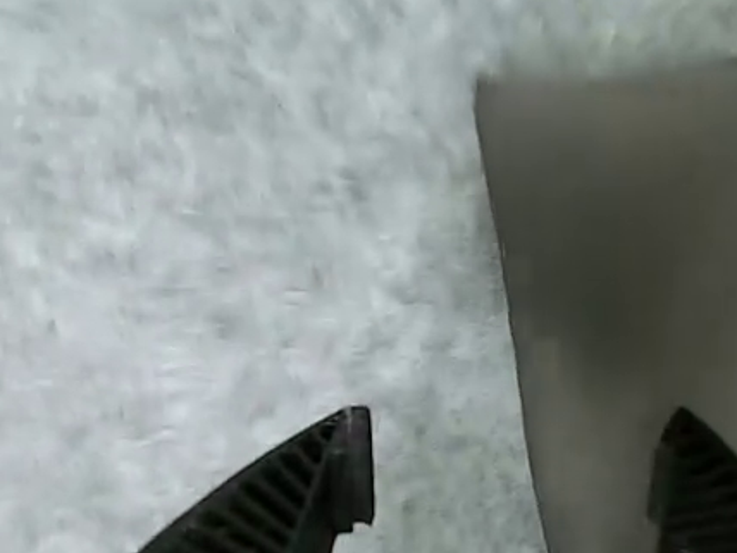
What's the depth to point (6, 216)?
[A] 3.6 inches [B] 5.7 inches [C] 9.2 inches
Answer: [B] 5.7 inches
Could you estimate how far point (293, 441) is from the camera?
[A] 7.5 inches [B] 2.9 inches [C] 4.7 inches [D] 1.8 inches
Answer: [C] 4.7 inches
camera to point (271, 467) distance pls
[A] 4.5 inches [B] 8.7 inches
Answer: [A] 4.5 inches
